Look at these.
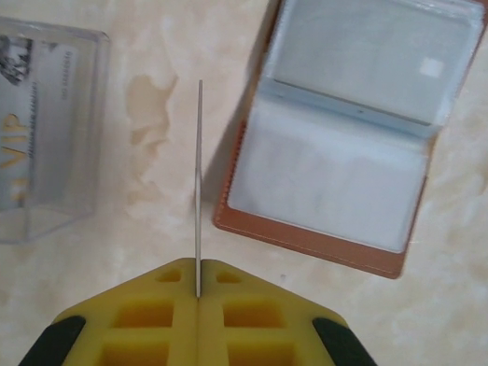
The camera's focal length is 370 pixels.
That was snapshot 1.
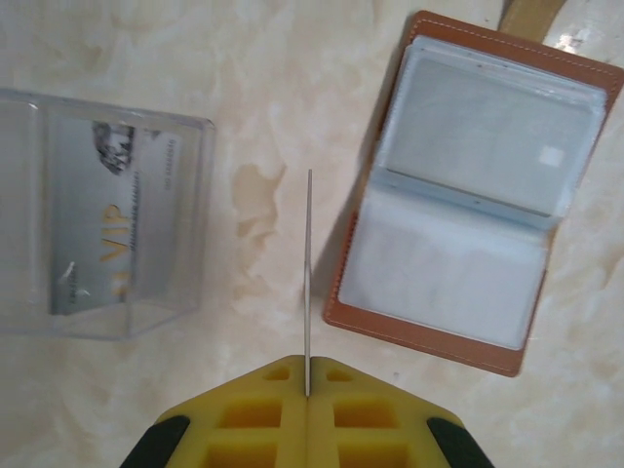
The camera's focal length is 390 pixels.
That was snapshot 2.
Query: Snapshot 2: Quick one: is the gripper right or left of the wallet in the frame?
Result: left
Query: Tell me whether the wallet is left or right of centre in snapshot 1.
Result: right
